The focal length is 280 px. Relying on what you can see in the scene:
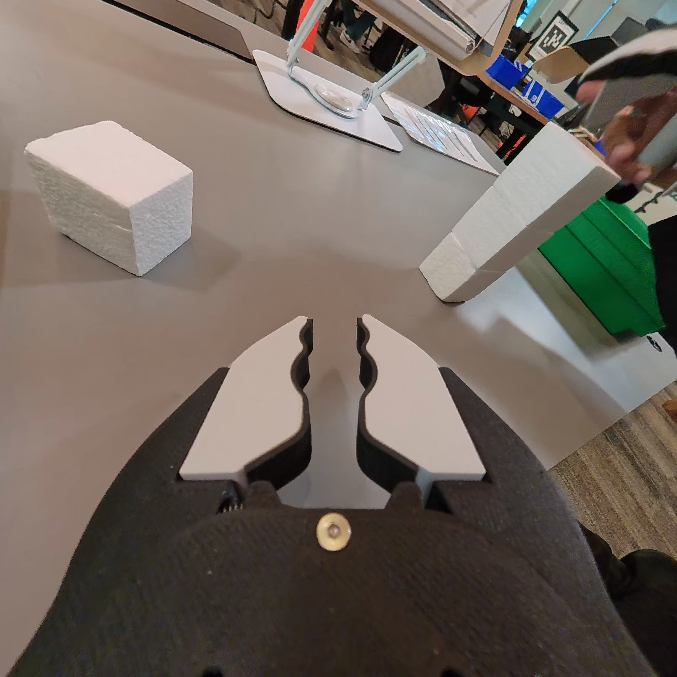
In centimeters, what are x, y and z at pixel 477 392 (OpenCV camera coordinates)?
(12.0, 4.6, 24.3)

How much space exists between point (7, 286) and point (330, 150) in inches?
13.63

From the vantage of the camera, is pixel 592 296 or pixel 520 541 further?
pixel 592 296

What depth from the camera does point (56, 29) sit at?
25.0 centimetres

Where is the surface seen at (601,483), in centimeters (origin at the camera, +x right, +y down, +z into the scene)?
(127.3, 70.4, 137.7)

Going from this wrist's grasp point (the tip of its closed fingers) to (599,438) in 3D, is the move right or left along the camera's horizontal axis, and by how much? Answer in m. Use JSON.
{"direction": "right", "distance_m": 1.451}

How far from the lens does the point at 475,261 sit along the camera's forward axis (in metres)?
0.253

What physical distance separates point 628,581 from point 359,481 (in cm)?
32.0

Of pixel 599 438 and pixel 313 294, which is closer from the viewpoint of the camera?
pixel 313 294

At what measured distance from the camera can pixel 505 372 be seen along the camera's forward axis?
275 millimetres

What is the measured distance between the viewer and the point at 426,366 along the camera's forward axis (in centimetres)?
9.4

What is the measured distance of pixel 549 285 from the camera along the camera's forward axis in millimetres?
448

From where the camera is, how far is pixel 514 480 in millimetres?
62

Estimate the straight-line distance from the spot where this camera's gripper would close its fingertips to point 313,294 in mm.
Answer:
82

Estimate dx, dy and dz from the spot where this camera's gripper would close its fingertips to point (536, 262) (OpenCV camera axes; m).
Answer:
(0.337, -0.119, 0.336)

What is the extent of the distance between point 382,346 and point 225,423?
0.189ft

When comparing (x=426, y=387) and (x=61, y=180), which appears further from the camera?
(x=61, y=180)

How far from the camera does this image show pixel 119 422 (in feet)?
0.421

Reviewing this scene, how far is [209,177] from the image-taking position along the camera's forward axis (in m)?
0.238

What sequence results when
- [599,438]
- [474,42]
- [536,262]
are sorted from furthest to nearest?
[599,438] → [536,262] → [474,42]

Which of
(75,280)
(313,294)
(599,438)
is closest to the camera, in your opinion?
(75,280)

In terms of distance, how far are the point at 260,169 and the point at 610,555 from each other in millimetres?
532

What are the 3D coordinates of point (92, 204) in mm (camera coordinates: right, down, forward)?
(-117, -64, 135)

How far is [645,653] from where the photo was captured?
0.188m

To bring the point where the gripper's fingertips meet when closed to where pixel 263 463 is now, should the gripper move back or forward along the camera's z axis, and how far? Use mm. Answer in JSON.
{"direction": "back", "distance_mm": 79}

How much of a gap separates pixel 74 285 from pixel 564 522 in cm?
21.5

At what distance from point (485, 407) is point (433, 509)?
0.104ft
